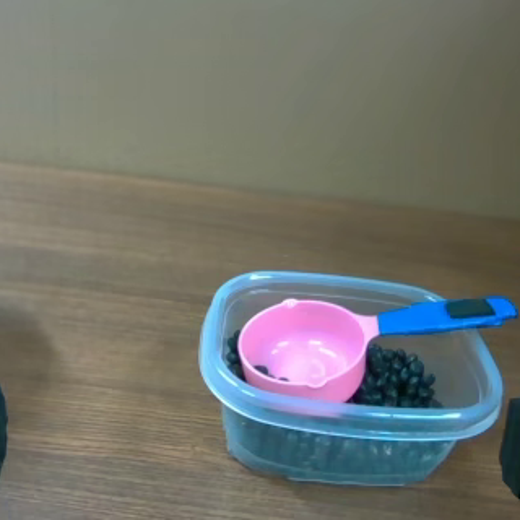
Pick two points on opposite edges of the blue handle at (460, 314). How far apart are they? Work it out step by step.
True size ≈ 8.0 cm
Edges: (378, 322), (516, 310)
Size in the image = √((516 - 378)² + (322 - 310)²) = 139 px
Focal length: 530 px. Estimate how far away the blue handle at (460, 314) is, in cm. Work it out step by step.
Distance = focal length · true size / size in the image = 530 · 8.0 / 139 = 30.5 cm
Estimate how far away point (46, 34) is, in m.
0.556
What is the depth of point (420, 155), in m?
0.618
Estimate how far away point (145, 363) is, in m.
0.357
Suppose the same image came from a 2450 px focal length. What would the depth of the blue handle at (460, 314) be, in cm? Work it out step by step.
Distance = focal length · true size / size in the image = 2450 · 8.0 / 139 = 141.0 cm
